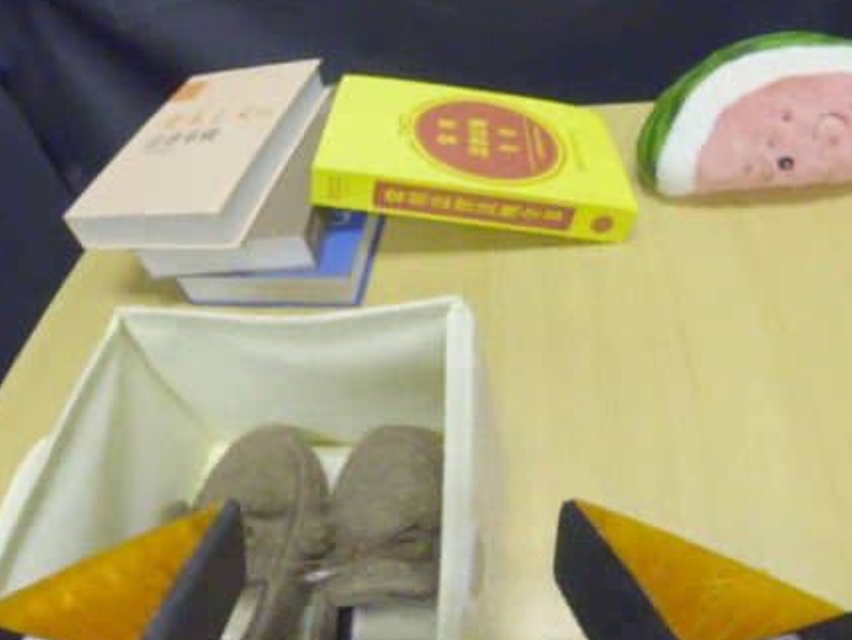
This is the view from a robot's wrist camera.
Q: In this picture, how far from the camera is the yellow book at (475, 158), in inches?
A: Around 20.9 in
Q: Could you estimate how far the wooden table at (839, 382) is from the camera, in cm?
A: Around 35.9 cm
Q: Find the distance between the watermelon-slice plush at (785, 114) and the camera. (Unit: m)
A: Around 0.473 m
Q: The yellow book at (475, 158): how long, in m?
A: Around 0.268 m
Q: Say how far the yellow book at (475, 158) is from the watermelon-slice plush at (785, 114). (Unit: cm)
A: Around 27.5 cm
